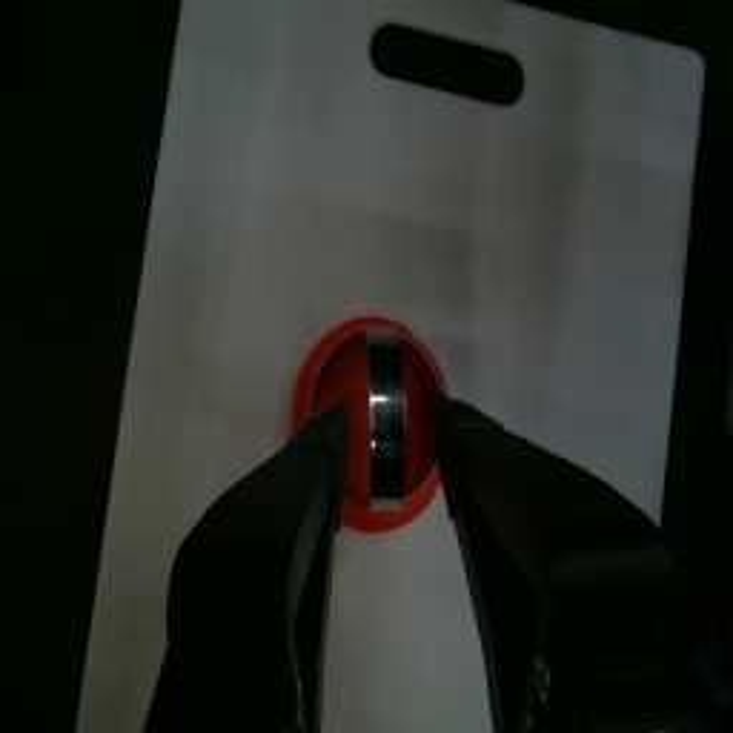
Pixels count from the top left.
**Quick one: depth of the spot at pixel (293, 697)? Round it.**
7 cm.

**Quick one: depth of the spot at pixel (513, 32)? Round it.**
25 cm.

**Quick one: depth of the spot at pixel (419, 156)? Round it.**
24 cm.

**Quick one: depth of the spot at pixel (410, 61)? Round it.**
24 cm.

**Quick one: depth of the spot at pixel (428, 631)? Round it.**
22 cm.

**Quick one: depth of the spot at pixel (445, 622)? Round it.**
22 cm.

